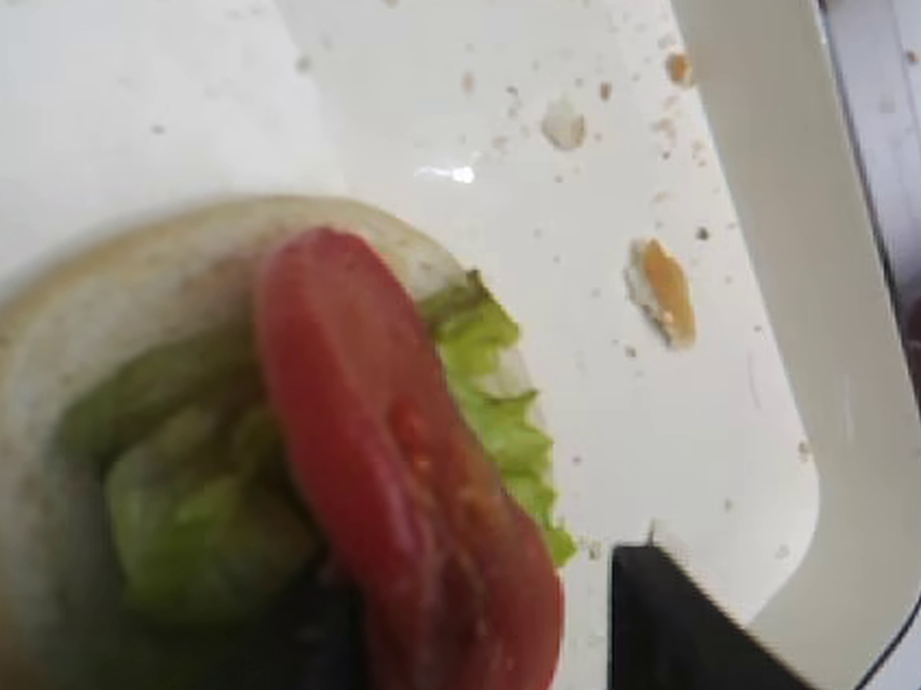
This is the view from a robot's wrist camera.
| Image up/down needed from the gripper axis for the tray at [31, 79] | up |
| the tray at [31, 79] left-right relation to gripper | left |
| measured depth of the tray at [31, 79] | 13.2 centimetres |
